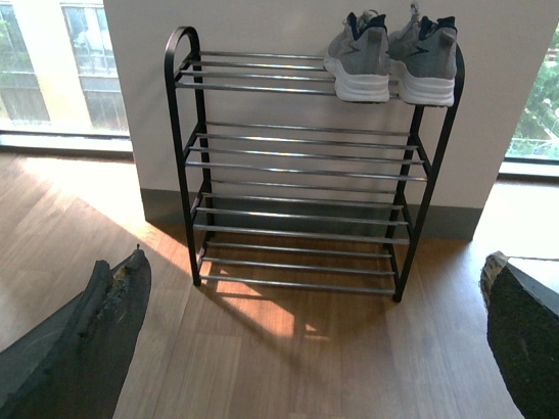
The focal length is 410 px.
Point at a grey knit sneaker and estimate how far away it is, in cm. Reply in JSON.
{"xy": [356, 58], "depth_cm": 57.3}
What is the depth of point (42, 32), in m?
1.25
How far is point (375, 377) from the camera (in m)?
0.73
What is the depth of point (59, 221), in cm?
110.4
